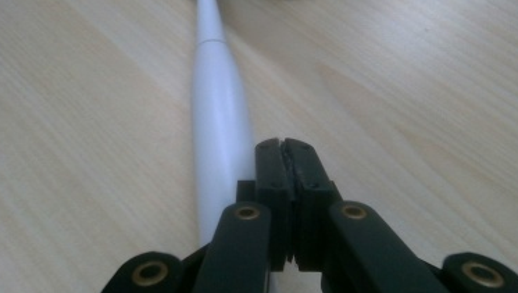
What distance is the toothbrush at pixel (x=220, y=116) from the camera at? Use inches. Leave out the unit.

4.4

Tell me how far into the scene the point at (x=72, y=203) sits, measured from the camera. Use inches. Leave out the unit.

4.9

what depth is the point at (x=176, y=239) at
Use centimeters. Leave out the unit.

12.0

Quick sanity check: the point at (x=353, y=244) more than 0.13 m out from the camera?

no

